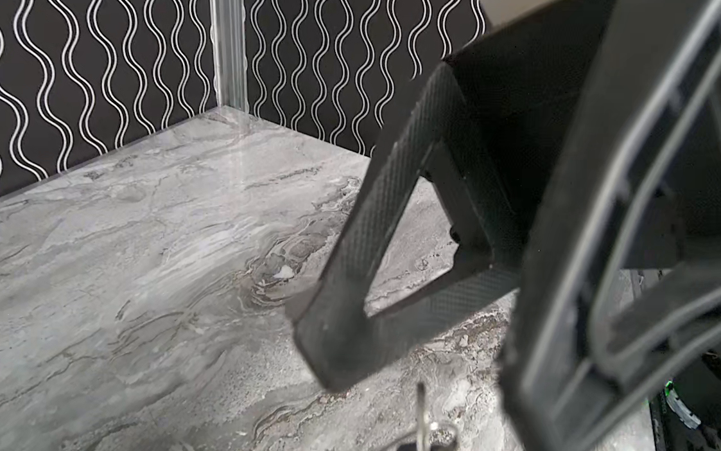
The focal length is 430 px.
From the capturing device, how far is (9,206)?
52.8 cm

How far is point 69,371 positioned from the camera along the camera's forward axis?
38.1 cm

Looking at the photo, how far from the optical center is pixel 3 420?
0.348m

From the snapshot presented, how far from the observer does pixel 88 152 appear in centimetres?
64.9

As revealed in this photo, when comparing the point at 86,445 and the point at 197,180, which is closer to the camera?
the point at 86,445

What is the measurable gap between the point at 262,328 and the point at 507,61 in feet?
1.216

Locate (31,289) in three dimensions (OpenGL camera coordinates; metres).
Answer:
(-0.289, -0.054, -0.442)

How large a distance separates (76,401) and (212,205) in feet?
0.839

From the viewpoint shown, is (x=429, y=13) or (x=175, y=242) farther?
(x=429, y=13)

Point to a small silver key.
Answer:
(420, 424)

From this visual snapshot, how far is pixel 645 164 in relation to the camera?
5.5 centimetres

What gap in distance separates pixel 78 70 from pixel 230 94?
0.830 ft

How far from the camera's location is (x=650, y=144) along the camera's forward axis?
5.5cm

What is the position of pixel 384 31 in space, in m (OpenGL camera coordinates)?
(0.040, 0.279, -0.660)

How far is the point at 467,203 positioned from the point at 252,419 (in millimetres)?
304

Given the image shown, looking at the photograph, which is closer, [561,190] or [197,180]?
[561,190]

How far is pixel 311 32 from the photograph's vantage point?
2.371 ft

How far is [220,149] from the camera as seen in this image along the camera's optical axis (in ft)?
2.222
